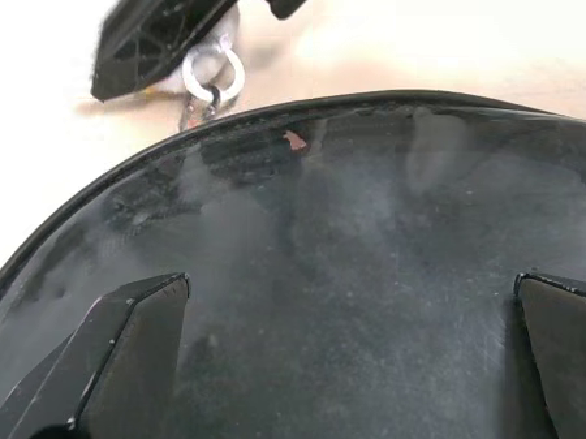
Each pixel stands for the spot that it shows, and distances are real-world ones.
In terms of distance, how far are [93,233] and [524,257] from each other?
4.17 inches

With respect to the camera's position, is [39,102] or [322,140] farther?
[39,102]

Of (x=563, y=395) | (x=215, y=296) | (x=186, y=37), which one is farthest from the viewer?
(x=186, y=37)

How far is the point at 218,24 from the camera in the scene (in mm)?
180

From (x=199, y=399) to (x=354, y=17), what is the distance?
0.17 m

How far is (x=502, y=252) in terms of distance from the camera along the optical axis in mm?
114

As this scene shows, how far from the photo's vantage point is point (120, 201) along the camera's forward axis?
0.14 metres

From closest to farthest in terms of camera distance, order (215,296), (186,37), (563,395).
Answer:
(563,395)
(215,296)
(186,37)

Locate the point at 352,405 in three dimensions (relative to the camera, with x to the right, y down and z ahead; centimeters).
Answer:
(1.2, 3.6, 9.8)

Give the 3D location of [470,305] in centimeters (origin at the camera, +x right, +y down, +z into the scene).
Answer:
(3.8, 1.8, 10.8)

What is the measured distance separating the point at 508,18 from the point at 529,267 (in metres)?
0.13

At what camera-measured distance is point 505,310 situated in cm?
10.6

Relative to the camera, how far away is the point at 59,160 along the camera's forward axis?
0.619 feet

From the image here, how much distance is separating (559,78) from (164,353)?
158mm

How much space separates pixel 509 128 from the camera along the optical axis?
0.13 m

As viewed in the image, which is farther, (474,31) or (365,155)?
(474,31)

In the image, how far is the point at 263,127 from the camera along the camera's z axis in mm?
148

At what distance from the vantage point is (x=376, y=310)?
0.362 feet

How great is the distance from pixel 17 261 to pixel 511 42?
0.585 feet

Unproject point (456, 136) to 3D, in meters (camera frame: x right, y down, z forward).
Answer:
(0.043, -0.022, 0.134)

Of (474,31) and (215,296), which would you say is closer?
(215,296)

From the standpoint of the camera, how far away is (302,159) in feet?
0.46
